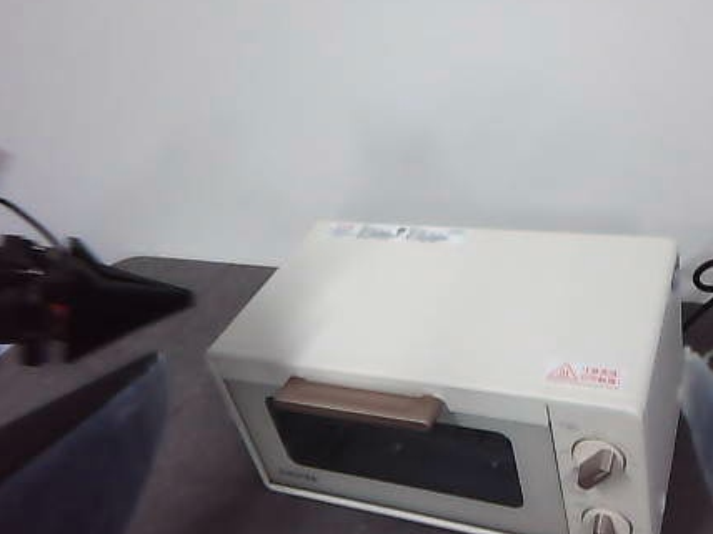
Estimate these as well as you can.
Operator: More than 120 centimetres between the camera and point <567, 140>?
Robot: no
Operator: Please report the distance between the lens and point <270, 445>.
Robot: 70.5 centimetres, roughly.
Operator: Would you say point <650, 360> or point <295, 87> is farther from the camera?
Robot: The farther one is point <295, 87>.
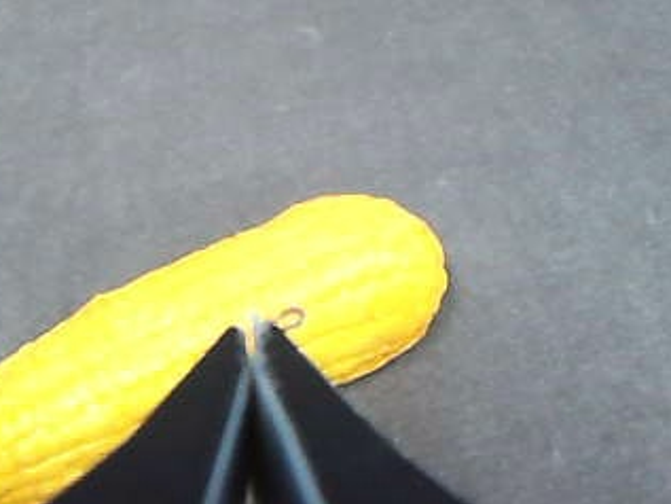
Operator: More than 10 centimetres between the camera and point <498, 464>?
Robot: yes
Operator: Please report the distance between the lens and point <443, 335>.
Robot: 27.5 centimetres, roughly.
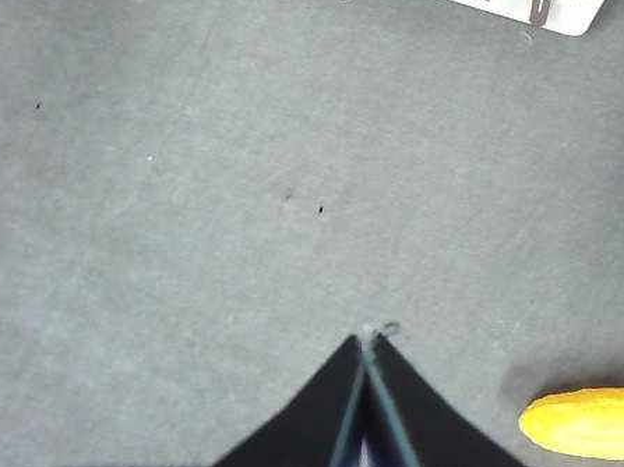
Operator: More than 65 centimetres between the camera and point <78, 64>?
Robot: no
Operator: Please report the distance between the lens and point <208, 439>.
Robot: 41.8 centimetres, roughly.
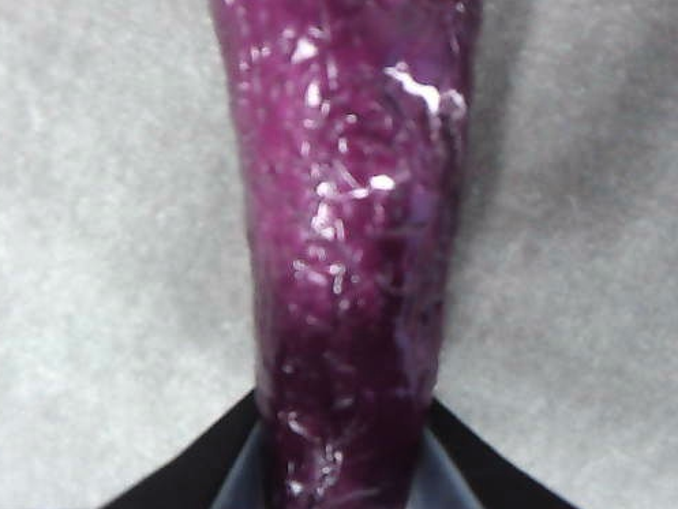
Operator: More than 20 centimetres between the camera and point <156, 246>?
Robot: no
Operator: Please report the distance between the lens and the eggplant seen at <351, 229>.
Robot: 8.4 centimetres, roughly.
